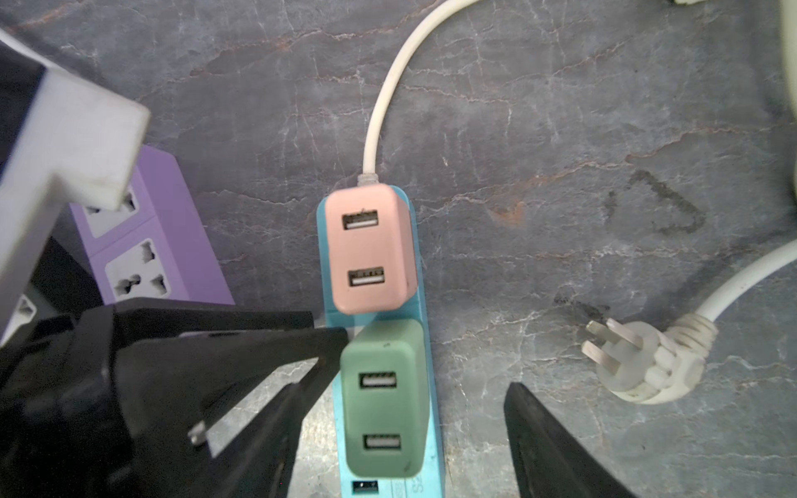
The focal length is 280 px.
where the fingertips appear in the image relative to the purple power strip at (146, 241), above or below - Below
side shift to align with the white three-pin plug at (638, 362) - Right 10.6 cm
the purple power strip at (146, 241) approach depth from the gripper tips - 8.0 cm
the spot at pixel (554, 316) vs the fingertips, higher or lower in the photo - Higher
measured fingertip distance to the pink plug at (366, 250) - 4.8 cm
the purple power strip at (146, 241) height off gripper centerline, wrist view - Up 1.6 cm
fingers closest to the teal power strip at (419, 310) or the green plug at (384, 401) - The green plug
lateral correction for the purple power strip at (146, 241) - Left 14.2 cm
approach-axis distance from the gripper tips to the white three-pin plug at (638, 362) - 2.5 cm
